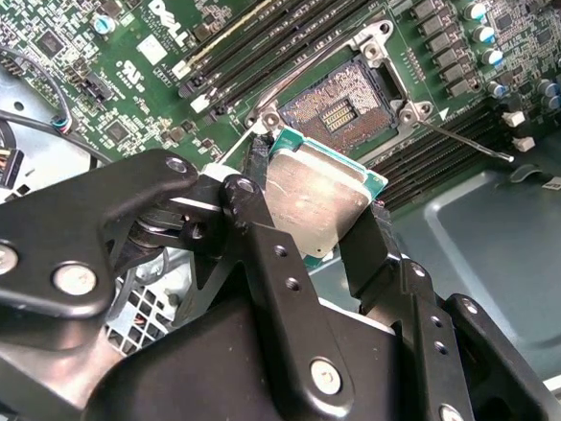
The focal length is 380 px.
- distance the cpu at pixel (312, 209) and the thin locking lever at pixel (460, 138)
- 4.6 inches
- What's the distance from my viewpoint to the thin locking lever at pixel (460, 138)?
- 8.2 inches
- Which of the two, pixel (208, 114) or the cpu at pixel (312, 209), is further from the camera?
- Pixel (208, 114)
- Checking: how far is pixel (165, 329) from pixel (474, 235)?
- 9.5 inches
- Please tell me the depth of pixel (165, 329) as seen from the camera.
- 12.2 inches
- Which of pixel (155, 36) and pixel (466, 209) is at the greater distance from the camera?
- Pixel (466, 209)
- If I'm looking through this camera, how far away is pixel (474, 235)?
- 9.1 inches
- If I'm looking through this camera, how far away is pixel (89, 43)?
- 8.5 inches
